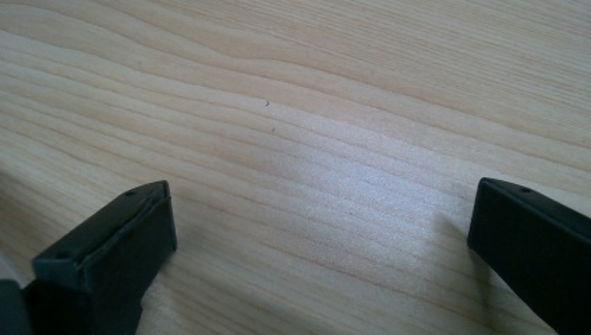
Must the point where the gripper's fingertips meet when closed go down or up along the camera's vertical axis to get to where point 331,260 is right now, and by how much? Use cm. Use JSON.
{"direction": "down", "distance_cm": 2.1}

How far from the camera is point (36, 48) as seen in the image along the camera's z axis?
0.444 feet

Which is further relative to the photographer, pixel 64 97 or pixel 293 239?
pixel 64 97

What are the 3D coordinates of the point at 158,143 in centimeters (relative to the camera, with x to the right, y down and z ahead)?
(-5.2, -1.0, 11.5)

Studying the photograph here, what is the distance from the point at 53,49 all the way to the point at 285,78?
0.106m

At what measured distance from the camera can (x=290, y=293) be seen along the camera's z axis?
0.304 ft

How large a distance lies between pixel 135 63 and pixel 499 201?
0.474 feet

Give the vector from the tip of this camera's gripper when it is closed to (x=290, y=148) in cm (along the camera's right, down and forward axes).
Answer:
(-1.0, -1.6, 0.2)

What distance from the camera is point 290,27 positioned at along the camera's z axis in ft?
0.468

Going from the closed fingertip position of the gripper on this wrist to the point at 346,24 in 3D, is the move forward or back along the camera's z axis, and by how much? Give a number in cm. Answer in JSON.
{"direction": "forward", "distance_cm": 3.1}

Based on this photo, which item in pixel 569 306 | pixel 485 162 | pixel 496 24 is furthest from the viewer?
pixel 496 24

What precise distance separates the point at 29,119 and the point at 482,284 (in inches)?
6.90

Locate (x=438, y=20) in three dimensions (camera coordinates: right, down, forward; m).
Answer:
(0.070, -0.072, 0.146)

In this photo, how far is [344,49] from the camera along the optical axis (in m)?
0.137

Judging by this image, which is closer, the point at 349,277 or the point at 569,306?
the point at 569,306

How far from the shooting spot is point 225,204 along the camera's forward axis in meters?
0.105

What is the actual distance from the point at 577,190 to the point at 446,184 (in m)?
0.047

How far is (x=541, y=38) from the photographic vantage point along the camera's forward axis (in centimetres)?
14.1

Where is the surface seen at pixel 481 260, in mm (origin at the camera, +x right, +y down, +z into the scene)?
(61, 30, 97)

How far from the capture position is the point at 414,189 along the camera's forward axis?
0.354ft

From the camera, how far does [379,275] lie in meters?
0.095

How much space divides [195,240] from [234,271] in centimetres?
1.7

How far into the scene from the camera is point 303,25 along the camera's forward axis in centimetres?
14.3

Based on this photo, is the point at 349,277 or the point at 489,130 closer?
the point at 349,277

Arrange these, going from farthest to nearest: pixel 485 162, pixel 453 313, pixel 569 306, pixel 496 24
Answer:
pixel 496 24
pixel 485 162
pixel 453 313
pixel 569 306

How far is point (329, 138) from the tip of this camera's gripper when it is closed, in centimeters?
2.0
